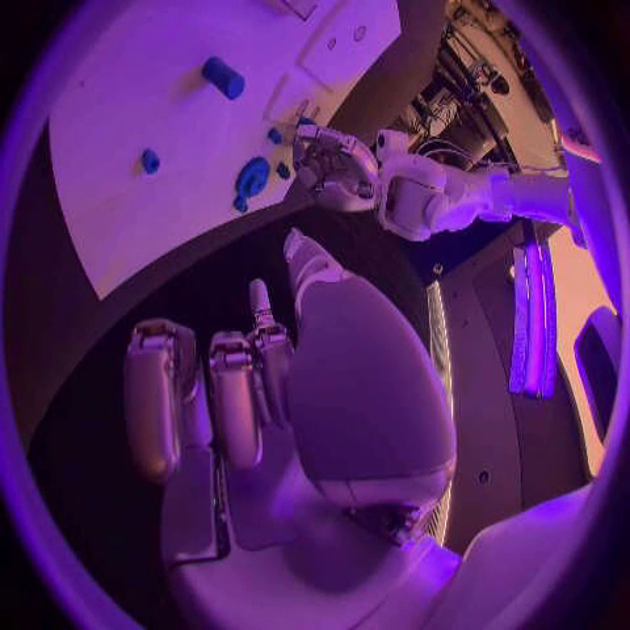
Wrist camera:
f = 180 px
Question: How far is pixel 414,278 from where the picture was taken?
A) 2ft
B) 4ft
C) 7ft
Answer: C

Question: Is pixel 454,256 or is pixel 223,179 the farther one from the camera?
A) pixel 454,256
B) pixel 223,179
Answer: A

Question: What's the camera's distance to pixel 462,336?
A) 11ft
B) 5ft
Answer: B

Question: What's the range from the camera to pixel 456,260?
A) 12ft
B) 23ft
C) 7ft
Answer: C

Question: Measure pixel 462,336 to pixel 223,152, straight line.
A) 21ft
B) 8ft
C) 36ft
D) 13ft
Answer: B

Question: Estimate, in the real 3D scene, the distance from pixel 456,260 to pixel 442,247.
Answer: 1ft.

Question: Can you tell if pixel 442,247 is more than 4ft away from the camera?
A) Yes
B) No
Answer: A

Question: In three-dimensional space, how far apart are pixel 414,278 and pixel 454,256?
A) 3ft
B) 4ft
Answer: A

